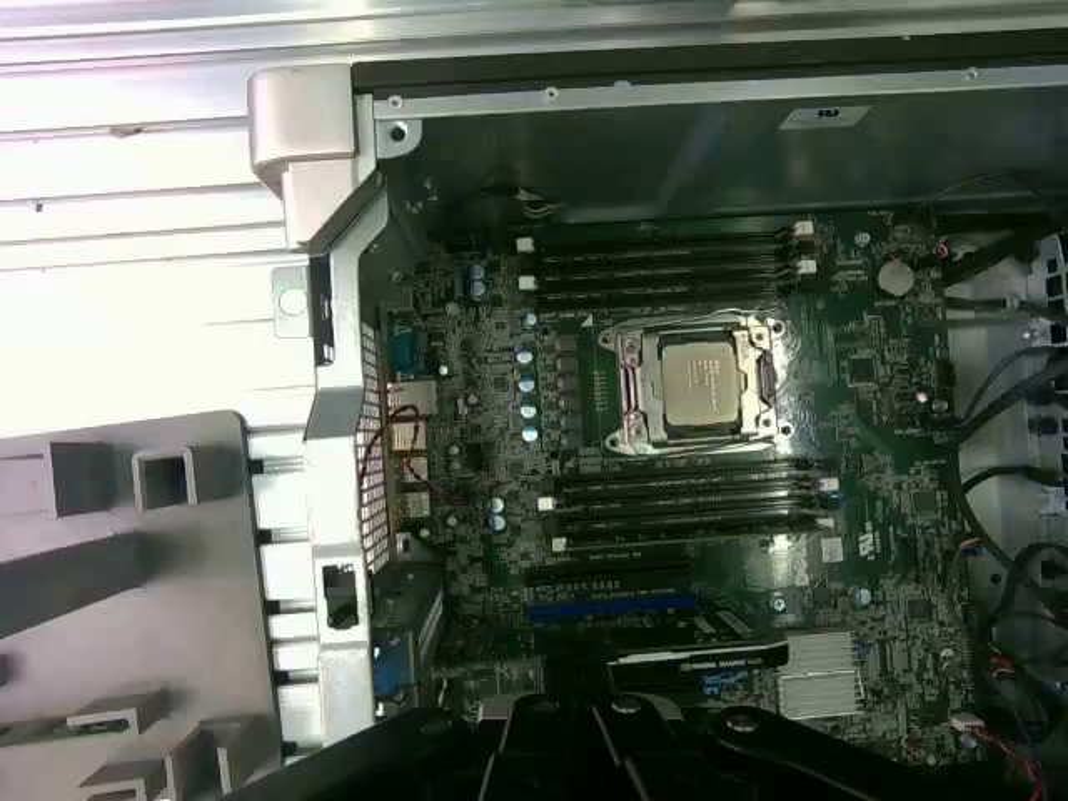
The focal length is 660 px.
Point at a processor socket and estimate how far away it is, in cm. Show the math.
Location: (698, 374)
Edge pixels: (621, 387), (775, 379)
Apparent span = √((775 − 621)² + (387 − 379)²) = 154 px
Actual span ≈ 8.4 cm
Depth = focal length × actual span ÷ apparent span = 660 × 8.4 ÷ 154 = 36.0 cm
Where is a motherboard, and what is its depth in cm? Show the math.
Location: (673, 443)
Edge pixels: (661, 223), (687, 704)
Apparent span = √((687 − 661)² + (704 − 223)²) = 482 px
Actual span ≈ 26.0 cm
Depth = focal length × actual span ÷ apparent span = 660 × 26.0 ÷ 482 = 35.6 cm
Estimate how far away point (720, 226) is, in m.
0.362
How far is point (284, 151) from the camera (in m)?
0.209
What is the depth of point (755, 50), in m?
0.221
